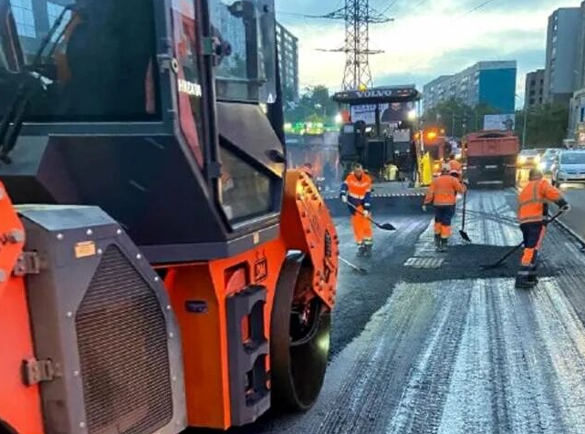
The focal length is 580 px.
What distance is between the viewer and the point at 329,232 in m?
4.11

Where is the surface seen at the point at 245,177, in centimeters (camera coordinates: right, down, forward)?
(-23, -19, 284)

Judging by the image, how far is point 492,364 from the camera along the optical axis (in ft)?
15.0

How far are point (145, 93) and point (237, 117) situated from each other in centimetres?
65

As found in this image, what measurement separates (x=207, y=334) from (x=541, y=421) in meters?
2.27

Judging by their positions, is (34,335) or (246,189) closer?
(34,335)

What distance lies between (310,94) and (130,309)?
26.5 m

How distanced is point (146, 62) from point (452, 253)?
7.67 metres

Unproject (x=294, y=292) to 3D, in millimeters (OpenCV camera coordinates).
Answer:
(12, 464, 3605)

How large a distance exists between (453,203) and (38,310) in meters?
8.65

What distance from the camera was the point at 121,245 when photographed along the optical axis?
1.98m

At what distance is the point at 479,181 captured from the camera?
2274 centimetres

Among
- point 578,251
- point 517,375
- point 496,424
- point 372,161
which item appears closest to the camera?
point 496,424

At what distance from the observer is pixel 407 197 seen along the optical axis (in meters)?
13.8

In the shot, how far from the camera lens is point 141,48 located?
2206 millimetres

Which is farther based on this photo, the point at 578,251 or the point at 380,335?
the point at 578,251

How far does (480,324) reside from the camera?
5.60 metres

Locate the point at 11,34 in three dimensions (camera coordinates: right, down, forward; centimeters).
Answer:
(-122, -79, 252)

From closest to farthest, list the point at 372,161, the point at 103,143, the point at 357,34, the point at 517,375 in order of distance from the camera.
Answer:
the point at 103,143, the point at 517,375, the point at 372,161, the point at 357,34

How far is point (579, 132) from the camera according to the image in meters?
66.2

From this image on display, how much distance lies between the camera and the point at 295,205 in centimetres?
356

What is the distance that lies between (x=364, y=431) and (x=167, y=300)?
1.91m

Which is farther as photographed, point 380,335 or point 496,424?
point 380,335
